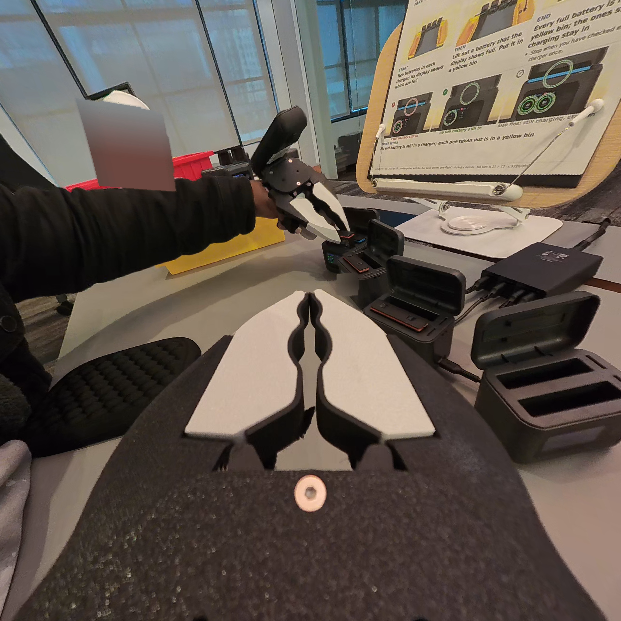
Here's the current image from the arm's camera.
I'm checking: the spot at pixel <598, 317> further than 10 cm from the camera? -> yes
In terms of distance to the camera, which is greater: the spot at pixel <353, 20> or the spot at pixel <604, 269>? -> the spot at pixel <353, 20>
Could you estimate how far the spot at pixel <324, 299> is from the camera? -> around 11.7 cm
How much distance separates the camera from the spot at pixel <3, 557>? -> around 18.4 cm
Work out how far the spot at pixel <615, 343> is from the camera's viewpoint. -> around 23.1 cm
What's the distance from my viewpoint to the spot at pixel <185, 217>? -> around 39.1 cm
